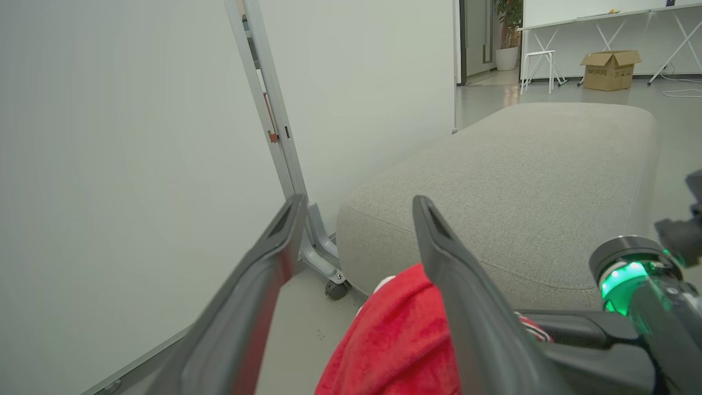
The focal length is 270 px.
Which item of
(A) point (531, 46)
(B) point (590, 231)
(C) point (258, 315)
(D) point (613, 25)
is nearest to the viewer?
(C) point (258, 315)

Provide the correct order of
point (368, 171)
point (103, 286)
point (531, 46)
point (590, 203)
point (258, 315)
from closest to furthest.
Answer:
point (258, 315)
point (590, 203)
point (103, 286)
point (368, 171)
point (531, 46)

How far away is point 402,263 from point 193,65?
630 millimetres

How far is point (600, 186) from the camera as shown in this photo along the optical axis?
1.579 ft

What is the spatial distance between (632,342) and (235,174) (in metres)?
0.754

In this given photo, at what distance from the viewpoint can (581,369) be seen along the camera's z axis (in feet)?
0.329

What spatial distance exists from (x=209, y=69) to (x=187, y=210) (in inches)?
13.54

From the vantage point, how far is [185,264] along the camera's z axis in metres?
0.676

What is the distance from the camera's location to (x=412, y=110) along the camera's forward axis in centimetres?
114.5

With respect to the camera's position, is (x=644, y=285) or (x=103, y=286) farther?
(x=103, y=286)

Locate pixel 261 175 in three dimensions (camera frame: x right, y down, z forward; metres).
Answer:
(-0.256, -0.037, 0.768)

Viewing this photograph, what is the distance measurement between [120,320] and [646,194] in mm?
1163

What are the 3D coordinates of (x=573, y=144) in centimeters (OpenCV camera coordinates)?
(54.7, -11.1, 64.7)

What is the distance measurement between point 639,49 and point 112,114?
12.207 feet

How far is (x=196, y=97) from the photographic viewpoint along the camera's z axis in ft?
2.033

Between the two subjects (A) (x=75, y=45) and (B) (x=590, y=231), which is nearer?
(B) (x=590, y=231)

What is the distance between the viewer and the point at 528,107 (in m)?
0.995

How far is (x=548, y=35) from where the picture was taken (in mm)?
2734

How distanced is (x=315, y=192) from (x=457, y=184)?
18.96 inches

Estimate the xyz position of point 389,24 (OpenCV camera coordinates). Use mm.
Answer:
(137, -591, 957)

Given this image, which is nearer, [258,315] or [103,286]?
[258,315]

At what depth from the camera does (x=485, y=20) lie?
3.777 meters

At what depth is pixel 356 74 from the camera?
2.996 feet
